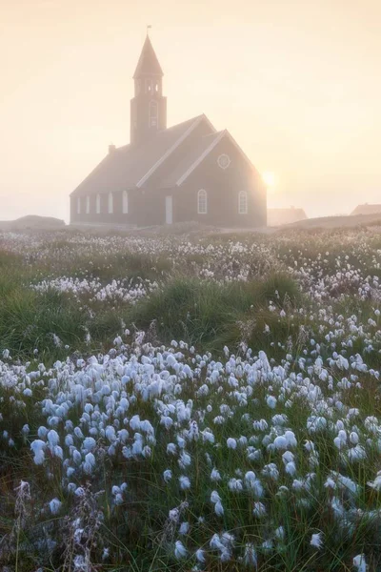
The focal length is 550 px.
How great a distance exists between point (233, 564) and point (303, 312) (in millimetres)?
6011

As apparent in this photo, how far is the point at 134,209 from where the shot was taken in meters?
51.2

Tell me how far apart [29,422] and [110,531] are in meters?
2.02

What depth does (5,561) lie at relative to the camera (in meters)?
3.16

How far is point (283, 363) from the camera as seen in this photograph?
6.50m

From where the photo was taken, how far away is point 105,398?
4934 millimetres

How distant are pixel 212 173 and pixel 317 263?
35049mm

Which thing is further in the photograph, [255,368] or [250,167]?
[250,167]

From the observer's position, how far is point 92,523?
10.2 ft

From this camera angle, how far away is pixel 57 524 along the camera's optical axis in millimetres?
3393

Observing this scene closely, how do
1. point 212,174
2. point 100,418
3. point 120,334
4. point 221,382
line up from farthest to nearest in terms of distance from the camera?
point 212,174
point 120,334
point 221,382
point 100,418

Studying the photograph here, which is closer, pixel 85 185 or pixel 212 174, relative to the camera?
pixel 212 174

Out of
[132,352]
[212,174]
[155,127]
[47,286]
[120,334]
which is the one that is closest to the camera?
[132,352]

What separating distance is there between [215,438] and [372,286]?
25.1 feet

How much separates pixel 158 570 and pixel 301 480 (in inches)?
38.1

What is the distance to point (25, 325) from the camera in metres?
8.71

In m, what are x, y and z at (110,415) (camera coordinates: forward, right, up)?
(4.65, -0.68, -1.09)

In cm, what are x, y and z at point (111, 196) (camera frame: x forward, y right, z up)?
(5772, -823, 932)

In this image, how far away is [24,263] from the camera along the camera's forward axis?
1527 centimetres

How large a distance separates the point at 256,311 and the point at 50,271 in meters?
6.80

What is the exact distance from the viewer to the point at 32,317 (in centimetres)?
886

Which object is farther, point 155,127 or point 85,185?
point 85,185

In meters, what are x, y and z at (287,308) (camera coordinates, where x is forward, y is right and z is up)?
(8.94, 1.57, -0.36)
